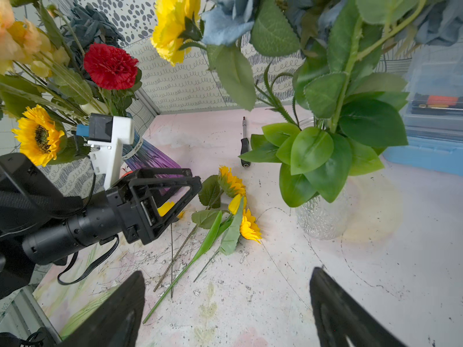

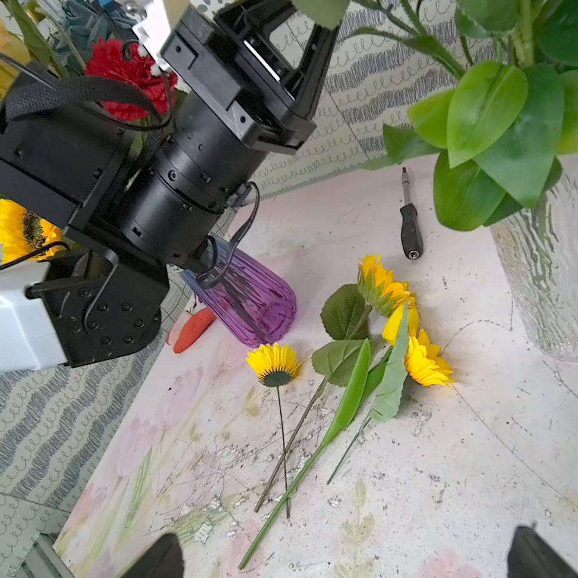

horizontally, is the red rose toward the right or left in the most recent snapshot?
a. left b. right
a

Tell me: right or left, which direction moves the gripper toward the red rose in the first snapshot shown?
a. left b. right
a

